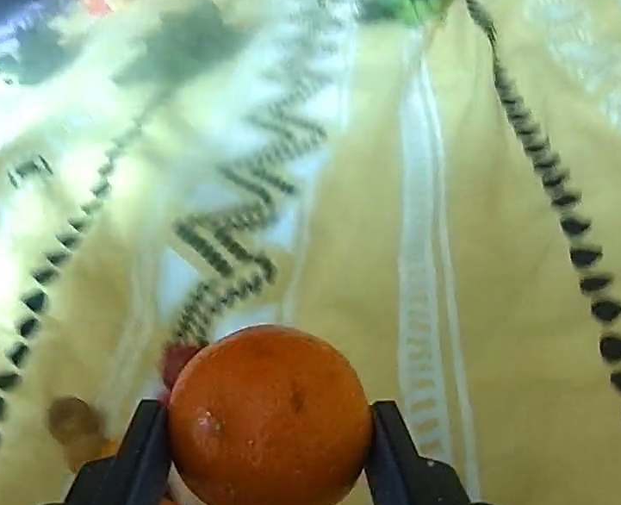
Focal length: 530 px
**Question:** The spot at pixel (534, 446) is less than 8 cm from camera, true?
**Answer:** no

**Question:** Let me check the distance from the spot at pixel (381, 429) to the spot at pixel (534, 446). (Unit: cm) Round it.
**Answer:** about 10 cm

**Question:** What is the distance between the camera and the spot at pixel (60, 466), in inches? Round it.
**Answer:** about 9 in

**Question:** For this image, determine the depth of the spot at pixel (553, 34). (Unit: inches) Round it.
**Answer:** about 16 in

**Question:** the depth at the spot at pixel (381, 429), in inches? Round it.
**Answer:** about 4 in

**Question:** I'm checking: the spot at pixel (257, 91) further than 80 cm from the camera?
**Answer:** no

